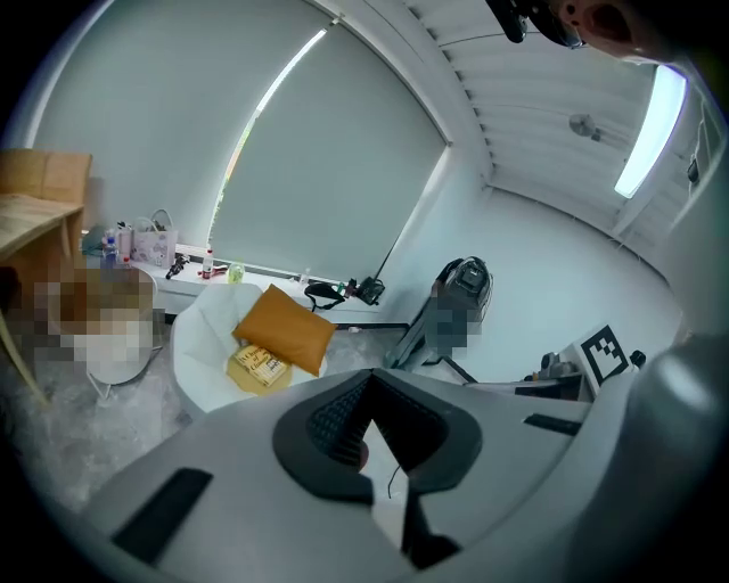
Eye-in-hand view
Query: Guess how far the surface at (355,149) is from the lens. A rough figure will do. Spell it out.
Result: One thousand one hundred ninety-seven millimetres
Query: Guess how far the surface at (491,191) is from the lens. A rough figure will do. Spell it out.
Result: Two thousand two hundred nineteen millimetres
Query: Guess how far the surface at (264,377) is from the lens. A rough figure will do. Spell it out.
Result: Seven hundred thirty-five millimetres
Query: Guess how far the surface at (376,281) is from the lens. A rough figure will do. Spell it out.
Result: Two thousand one hundred four millimetres
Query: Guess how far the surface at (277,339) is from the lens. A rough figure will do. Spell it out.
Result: Eight hundred sixty-seven millimetres
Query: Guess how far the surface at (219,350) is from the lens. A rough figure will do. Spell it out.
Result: Six hundred seventy-nine millimetres
